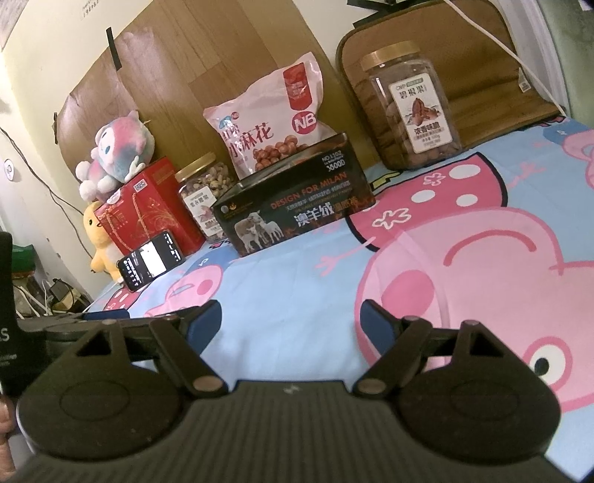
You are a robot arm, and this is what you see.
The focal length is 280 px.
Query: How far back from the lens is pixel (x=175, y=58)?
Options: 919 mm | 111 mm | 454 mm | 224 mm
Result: 454 mm
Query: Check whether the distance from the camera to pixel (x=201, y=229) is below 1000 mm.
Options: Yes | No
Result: Yes
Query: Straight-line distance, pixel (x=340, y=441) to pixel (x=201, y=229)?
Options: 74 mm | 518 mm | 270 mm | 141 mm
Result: 518 mm
